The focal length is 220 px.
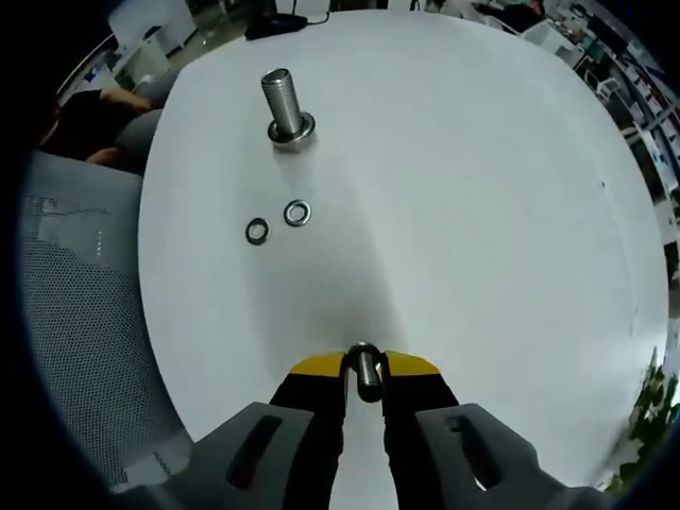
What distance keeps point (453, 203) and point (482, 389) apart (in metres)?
0.144

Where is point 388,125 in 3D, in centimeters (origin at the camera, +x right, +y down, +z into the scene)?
(2.8, -10.9, 16.7)

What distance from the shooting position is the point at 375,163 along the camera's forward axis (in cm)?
15.9

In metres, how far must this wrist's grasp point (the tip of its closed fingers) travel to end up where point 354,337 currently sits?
0.014

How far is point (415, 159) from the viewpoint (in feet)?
0.526

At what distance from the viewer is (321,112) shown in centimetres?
17.0

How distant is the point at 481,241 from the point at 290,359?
157 mm

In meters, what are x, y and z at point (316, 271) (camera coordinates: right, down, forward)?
(-0.025, 0.011, 0.143)

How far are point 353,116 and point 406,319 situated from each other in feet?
0.550

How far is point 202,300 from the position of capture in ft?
0.448

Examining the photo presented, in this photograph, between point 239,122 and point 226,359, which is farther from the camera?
point 239,122

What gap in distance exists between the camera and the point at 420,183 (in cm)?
15.6

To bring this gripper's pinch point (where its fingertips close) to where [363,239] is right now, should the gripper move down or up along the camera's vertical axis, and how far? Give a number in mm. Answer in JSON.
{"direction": "up", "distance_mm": 65}

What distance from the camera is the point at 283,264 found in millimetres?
143

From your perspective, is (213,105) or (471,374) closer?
(471,374)

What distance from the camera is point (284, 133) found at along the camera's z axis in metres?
0.142

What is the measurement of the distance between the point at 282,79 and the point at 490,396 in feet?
0.855

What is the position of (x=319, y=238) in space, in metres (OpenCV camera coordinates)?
(-0.024, -0.011, 0.147)

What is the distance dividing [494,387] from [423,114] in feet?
0.788

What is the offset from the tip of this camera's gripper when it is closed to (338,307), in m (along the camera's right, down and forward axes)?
(-0.022, -0.022, 0.011)

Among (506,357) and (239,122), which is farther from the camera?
(239,122)

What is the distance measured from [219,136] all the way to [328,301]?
18.5 centimetres

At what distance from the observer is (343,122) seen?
16.7 centimetres

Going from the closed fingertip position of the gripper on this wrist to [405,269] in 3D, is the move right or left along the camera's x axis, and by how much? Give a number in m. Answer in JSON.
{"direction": "right", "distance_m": 0.021}

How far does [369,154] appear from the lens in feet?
0.526
